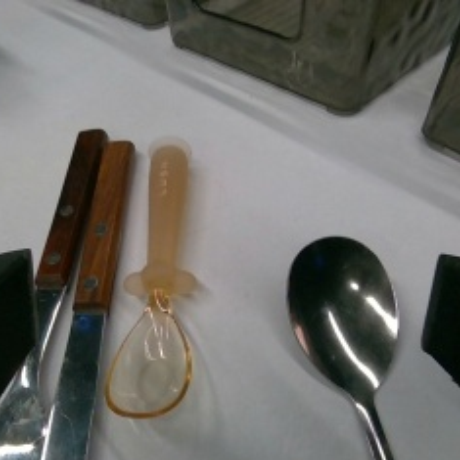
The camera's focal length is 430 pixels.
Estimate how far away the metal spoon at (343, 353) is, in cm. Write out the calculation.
True size ≈ 2.7 cm
Edge pixels: (306, 353), (394, 353)
Size in pixels = 394 − 306 = 88 px
Distance from the camera = focal length × true size / size in pixels = 430 × 2.7 / 88 = 13.2 cm
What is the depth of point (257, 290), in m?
0.158
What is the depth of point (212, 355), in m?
0.144
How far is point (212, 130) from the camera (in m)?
0.228
